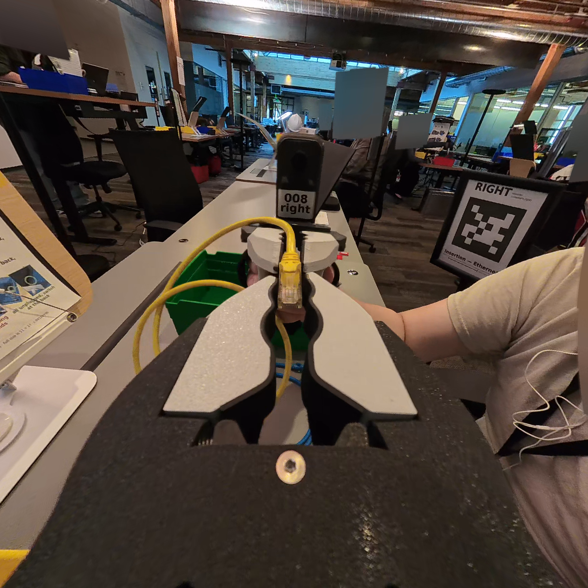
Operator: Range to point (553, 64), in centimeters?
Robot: Around 461.8 cm.
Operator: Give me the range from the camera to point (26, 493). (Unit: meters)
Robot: Depth: 0.283 m.
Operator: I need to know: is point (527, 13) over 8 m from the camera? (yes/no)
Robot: no
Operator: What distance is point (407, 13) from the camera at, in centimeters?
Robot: That's 417.0 cm.
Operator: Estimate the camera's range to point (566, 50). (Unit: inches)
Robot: I'd say 189.1 in.
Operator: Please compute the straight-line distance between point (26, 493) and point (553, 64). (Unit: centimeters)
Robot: The distance is about 811.8 cm.
